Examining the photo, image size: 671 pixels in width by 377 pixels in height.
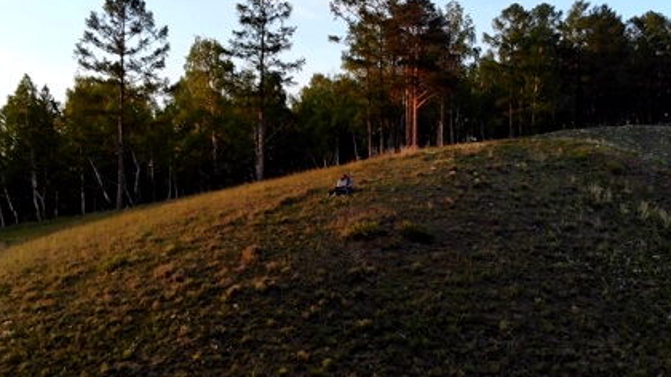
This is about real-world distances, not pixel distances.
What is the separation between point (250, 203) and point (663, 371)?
58.2 ft

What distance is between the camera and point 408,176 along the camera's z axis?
89.5 ft

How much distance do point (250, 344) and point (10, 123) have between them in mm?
51357

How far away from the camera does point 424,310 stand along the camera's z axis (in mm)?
14873

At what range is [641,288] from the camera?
16.7m

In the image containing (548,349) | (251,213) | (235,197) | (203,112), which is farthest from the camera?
(203,112)

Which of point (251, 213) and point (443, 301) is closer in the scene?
point (443, 301)

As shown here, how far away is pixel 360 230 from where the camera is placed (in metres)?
19.6

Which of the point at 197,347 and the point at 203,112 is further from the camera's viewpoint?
the point at 203,112

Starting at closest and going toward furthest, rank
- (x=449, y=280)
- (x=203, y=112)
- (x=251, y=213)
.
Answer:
(x=449, y=280) → (x=251, y=213) → (x=203, y=112)

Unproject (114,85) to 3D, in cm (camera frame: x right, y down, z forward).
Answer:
(-1679, -782, 4263)

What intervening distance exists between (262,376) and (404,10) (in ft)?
123

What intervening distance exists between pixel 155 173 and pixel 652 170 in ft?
188

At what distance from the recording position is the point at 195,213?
86.8ft

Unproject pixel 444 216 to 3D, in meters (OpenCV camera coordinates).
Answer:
(4.10, 1.04, 21.36)

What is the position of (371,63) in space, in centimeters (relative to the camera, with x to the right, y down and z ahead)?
(298, -1047, 4716)

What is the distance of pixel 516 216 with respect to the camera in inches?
847

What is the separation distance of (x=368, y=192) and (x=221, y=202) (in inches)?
318

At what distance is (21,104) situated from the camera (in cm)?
5344

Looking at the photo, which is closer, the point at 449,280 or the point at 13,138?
the point at 449,280

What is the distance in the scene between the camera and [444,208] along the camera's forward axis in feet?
72.9

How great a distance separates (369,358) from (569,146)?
79.8ft

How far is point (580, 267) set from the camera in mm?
17751
